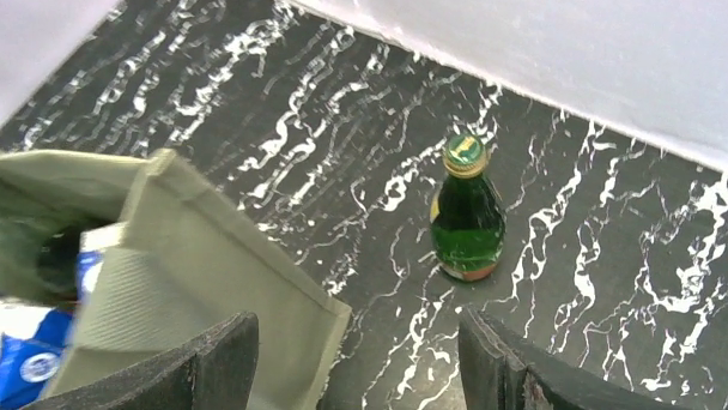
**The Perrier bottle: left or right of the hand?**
Right.

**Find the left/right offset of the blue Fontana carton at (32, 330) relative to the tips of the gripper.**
From here, 19.2 centimetres to the left.

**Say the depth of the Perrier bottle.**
I'd estimate 35.7 centimetres.

